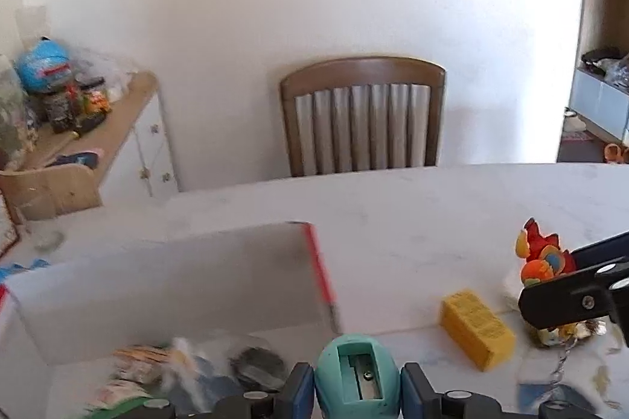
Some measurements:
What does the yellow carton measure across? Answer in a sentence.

The yellow carton is roughly 43mm across.

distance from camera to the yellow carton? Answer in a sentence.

By my estimate, the yellow carton is 366mm from the camera.

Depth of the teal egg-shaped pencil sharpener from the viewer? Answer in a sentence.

The z-distance from the camera to the teal egg-shaped pencil sharpener is 140mm.

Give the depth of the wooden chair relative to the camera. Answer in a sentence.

The camera sees the wooden chair at a depth of 1213mm.

